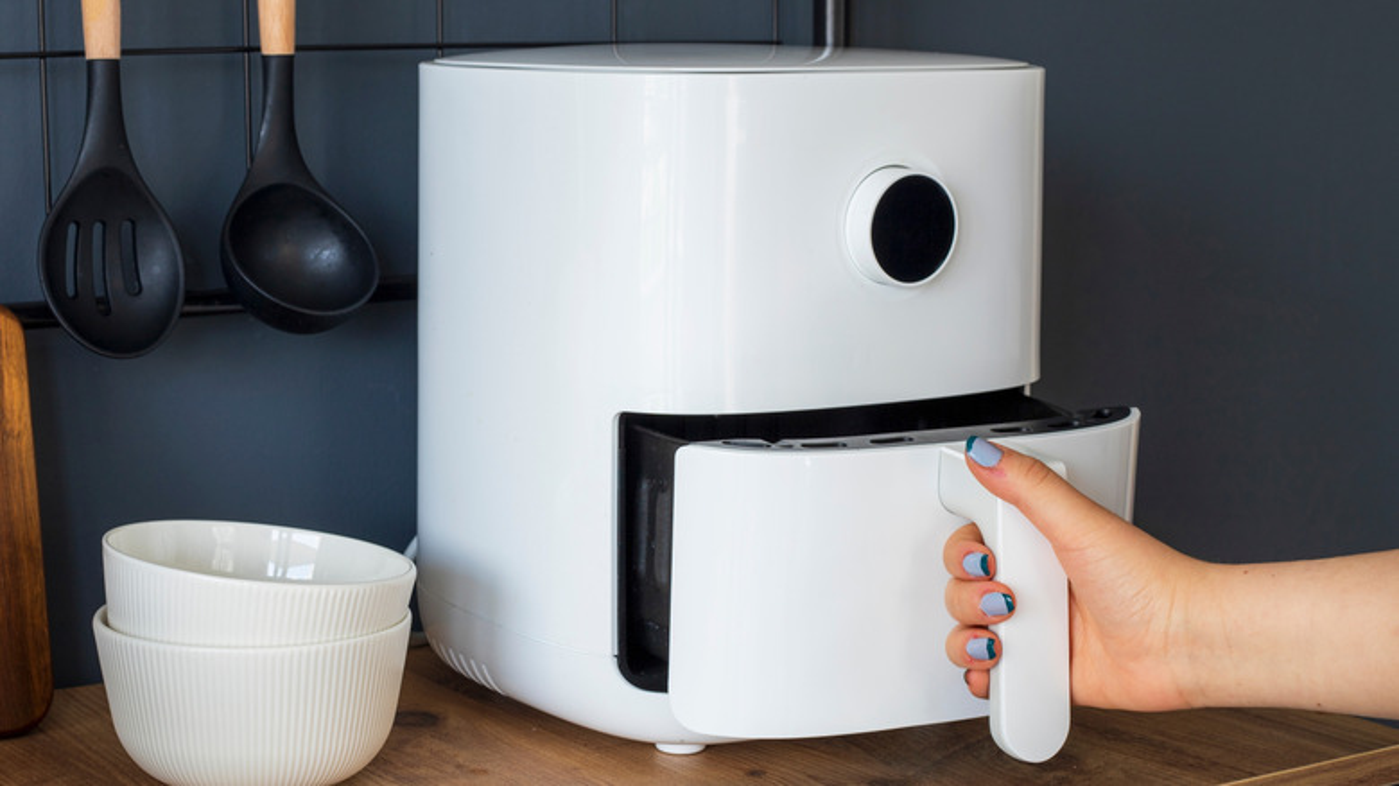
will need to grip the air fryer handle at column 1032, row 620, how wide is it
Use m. I'd say 0.031 metres.
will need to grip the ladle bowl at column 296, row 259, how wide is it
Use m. I'd say 0.074 metres.
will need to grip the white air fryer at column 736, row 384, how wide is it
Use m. I'd say 0.264 metres.
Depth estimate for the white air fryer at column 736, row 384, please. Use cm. Maybe 99.9 centimetres.
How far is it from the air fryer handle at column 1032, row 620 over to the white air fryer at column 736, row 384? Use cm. It comes to 15.2 centimetres.
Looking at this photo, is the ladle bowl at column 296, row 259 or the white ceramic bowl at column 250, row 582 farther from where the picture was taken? The more distant is the ladle bowl.
